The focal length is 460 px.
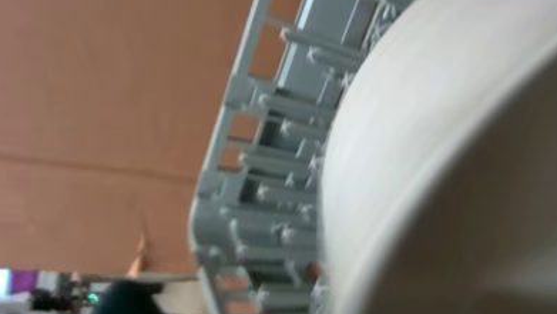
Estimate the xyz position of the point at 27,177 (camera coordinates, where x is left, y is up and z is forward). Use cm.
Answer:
(25.8, -2.2, 51.9)

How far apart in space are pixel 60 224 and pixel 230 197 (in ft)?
0.737

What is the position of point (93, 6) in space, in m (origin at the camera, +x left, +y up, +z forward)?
(0.172, 0.141, 0.468)

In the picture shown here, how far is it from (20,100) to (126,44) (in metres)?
0.113

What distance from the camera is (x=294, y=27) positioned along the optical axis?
389 mm

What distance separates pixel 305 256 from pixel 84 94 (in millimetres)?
281

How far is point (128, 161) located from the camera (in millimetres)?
548

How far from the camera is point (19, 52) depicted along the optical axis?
467 mm

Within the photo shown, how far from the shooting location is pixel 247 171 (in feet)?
1.467

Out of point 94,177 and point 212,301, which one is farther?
point 94,177

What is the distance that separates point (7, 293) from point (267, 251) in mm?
2174

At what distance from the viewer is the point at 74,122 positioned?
1.674 ft

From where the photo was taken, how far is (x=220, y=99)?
1.802 ft

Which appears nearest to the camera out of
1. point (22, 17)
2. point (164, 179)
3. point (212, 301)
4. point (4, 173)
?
point (212, 301)

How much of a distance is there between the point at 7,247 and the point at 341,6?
0.442 meters

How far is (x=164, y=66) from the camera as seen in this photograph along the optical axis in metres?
0.514

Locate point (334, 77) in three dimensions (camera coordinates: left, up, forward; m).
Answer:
(-0.048, 0.067, 0.394)

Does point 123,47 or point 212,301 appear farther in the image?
point 123,47

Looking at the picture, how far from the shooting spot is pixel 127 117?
526 millimetres

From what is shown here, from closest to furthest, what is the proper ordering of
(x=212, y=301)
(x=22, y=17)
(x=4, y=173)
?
(x=212, y=301), (x=22, y=17), (x=4, y=173)

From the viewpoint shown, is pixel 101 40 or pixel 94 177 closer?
pixel 101 40

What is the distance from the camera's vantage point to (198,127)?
1.829 ft

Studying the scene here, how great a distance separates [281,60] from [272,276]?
19.0cm
